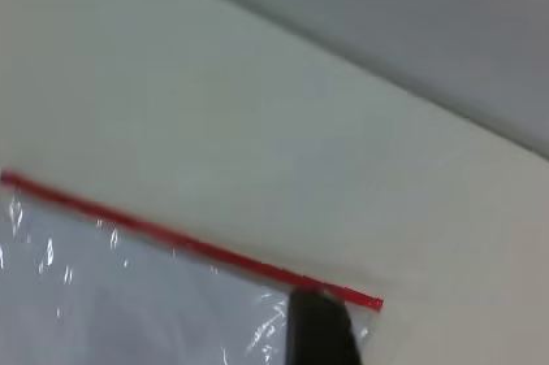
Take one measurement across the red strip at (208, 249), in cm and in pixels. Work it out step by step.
Real size ≈ 32.1 cm
Opposite edges: (0, 177), (380, 308)
Apparent size = √((380 - 0)² + (308 - 177)²) = 402 px
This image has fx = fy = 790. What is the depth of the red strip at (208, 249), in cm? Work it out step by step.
Distance from the camera = focal length · real size / apparent size = 790 · 32.1 / 402 = 63.1 cm
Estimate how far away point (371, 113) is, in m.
0.640
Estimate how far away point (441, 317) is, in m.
0.580
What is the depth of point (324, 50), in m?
0.666
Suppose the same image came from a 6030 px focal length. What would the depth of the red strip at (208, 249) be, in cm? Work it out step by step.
Distance from the camera = focal length · real size / apparent size = 6030 · 32.1 / 402 = 481.5 cm
